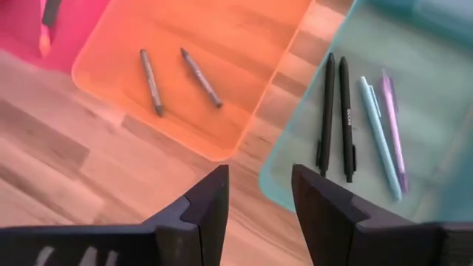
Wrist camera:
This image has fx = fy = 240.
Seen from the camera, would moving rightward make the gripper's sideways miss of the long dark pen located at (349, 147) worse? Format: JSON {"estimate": "no"}
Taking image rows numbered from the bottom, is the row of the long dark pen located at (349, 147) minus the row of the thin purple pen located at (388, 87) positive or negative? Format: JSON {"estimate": "negative"}
